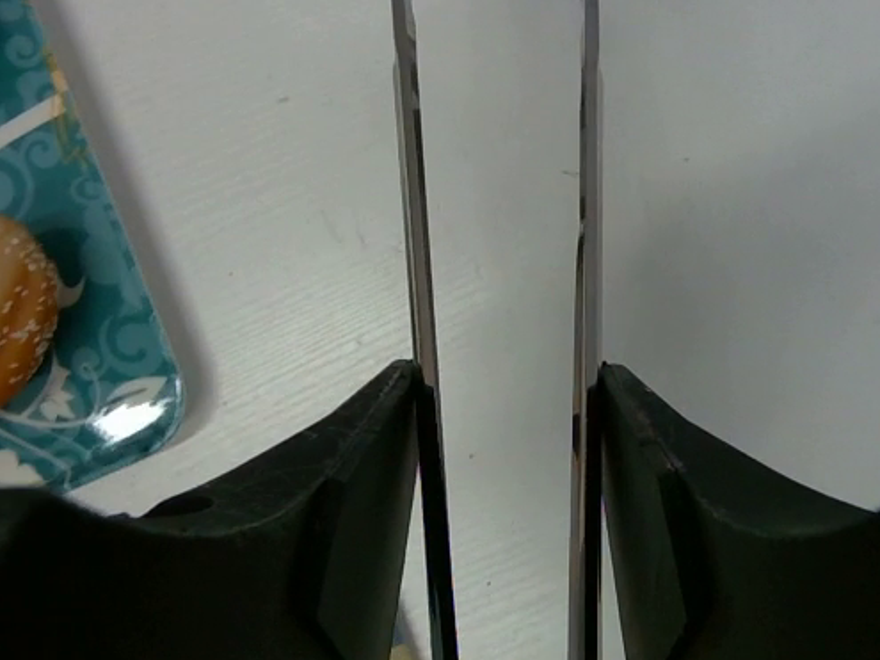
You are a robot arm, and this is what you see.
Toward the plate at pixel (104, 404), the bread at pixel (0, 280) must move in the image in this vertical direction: down.
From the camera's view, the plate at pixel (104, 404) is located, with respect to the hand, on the left.
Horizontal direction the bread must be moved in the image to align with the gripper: right.
